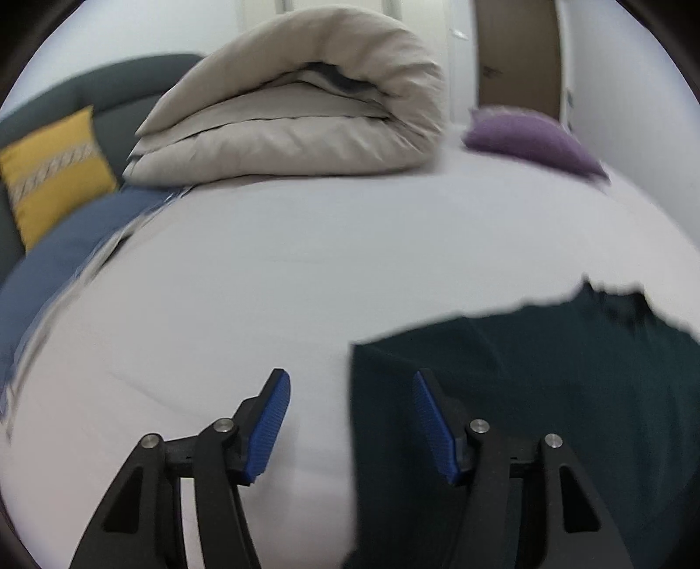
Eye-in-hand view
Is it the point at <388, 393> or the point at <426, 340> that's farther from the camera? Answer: point at <426, 340>
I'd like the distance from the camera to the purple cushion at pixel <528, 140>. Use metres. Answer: 0.463
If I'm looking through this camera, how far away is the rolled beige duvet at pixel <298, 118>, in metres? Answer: 0.421
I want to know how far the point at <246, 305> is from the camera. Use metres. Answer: 0.227
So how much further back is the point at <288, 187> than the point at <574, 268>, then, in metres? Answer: 0.212
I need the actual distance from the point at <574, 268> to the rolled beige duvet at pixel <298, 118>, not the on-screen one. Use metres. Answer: 0.514
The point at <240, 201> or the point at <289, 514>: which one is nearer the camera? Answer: point at <289, 514>
